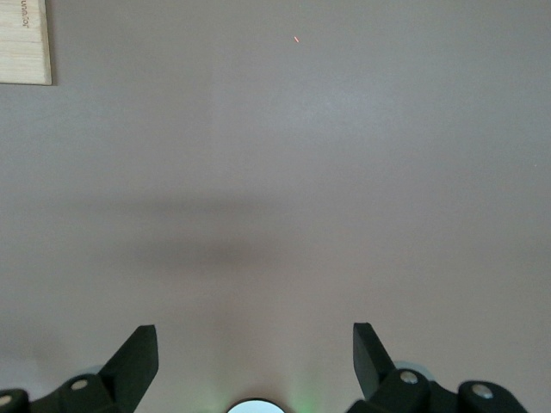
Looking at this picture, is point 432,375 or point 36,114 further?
point 432,375

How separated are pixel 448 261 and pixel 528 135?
0.260 metres

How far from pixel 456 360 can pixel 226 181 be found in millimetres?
577

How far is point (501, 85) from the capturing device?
563 millimetres

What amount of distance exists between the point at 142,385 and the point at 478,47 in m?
0.665

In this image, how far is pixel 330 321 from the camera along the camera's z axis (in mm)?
647

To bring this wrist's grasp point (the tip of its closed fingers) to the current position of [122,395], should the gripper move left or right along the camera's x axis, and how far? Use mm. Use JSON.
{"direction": "left", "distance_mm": 44}

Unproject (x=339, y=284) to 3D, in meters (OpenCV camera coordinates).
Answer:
(0.118, 0.145, 0.633)

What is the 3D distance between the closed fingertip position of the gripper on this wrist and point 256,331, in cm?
52.3

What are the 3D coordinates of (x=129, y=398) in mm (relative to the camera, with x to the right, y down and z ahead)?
(-55, 71, 123)

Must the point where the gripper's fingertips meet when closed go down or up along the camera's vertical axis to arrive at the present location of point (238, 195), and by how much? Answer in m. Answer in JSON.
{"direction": "up", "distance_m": 0.082}

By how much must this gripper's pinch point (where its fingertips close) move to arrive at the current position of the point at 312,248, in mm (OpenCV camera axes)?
(75, 15, 456)

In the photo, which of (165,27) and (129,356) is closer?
(129,356)

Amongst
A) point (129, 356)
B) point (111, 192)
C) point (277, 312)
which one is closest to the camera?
point (129, 356)

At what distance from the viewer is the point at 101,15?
543 mm

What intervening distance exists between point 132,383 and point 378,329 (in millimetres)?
609

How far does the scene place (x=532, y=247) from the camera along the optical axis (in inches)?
24.31

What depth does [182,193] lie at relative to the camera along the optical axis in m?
0.600

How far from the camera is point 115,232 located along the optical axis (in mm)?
614

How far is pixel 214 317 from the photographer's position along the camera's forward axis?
64.7 centimetres

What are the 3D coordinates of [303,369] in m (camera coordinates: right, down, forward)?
(0.052, 0.326, 0.668)

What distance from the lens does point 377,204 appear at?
1.979ft

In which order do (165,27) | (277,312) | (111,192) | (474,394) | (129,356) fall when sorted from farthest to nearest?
(277,312) → (111,192) → (165,27) → (129,356) → (474,394)

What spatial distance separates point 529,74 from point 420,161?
227mm

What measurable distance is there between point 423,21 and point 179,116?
0.437 metres

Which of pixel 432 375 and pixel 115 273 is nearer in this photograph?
pixel 115 273

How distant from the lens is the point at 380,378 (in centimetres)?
11.3
